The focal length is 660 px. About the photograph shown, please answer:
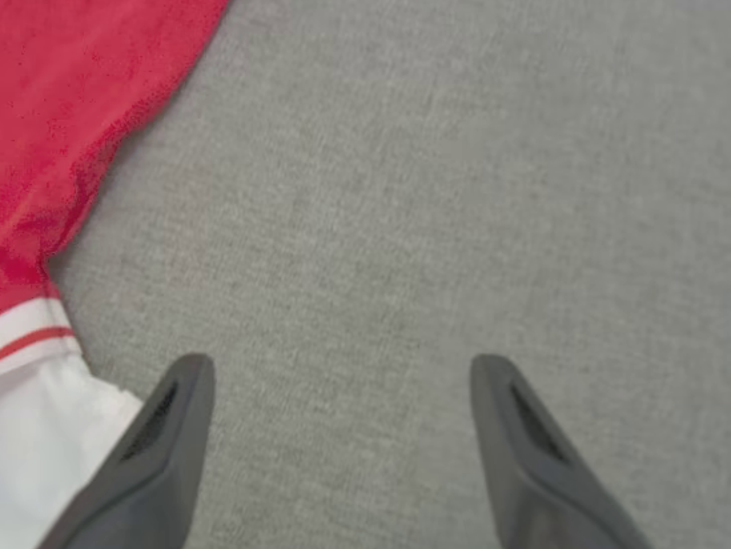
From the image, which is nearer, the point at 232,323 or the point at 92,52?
the point at 232,323

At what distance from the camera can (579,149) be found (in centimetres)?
25.0

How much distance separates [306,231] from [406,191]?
3.8 cm

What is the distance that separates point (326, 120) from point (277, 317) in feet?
0.256

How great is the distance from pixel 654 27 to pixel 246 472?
246mm

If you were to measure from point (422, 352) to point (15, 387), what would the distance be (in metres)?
0.122

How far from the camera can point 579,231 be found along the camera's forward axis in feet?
0.764

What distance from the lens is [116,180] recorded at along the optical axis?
8.65 inches

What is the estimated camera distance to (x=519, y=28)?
0.276m

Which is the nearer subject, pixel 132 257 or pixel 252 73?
pixel 132 257

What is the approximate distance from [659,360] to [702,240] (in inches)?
2.04

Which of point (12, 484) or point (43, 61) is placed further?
point (43, 61)

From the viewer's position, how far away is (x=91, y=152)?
220 millimetres

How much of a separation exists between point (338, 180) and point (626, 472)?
0.132m

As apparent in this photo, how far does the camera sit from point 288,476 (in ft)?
0.612

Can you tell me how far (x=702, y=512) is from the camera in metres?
0.196

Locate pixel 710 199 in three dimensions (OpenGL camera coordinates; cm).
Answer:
(12.6, 2.7, -24.8)

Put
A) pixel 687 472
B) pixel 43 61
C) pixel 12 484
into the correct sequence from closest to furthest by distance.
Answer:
pixel 12 484 < pixel 687 472 < pixel 43 61

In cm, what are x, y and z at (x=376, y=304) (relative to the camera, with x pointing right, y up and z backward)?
(0.3, -1.0, -21.1)

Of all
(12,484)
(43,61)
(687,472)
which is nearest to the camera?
(12,484)

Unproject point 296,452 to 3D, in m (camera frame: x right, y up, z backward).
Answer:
(-0.021, -0.053, -0.190)

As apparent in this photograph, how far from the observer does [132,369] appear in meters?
0.194

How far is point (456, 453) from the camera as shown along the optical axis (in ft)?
0.638
